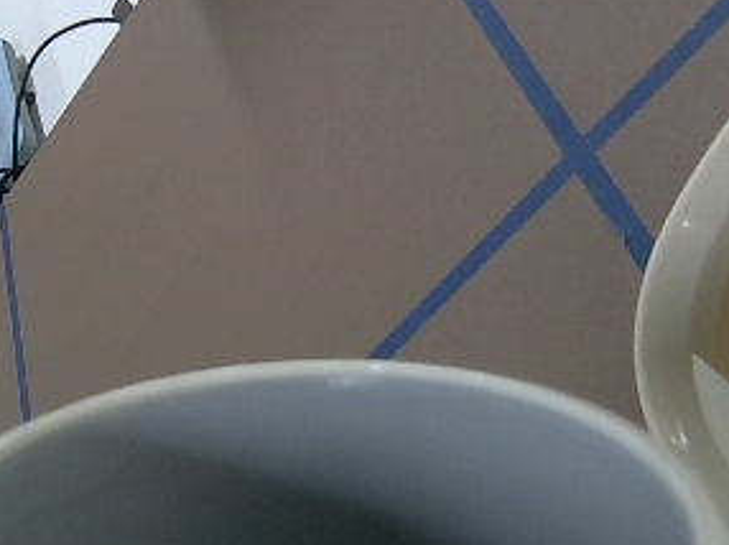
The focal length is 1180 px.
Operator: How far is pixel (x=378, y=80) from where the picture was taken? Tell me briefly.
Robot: The camera depth at pixel (x=378, y=80) is 56.9 cm.
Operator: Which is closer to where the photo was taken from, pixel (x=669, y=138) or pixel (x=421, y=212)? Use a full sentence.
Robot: Between pixel (x=669, y=138) and pixel (x=421, y=212), the one that comes first in depth is pixel (x=669, y=138).
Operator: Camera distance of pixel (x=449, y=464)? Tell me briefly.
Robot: Pixel (x=449, y=464) lies at roughly 14.4 cm from the camera.
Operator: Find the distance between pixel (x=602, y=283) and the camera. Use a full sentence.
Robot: From where the picture was taken, pixel (x=602, y=283) is about 43.3 cm away.
